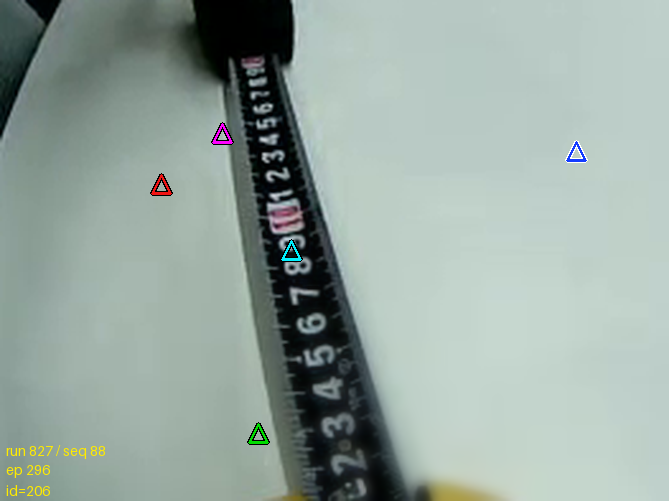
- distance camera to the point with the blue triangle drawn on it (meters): 0.197
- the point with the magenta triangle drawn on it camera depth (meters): 0.221
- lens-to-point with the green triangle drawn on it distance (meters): 0.143
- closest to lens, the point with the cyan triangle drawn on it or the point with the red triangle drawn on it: point with the cyan triangle drawn on it
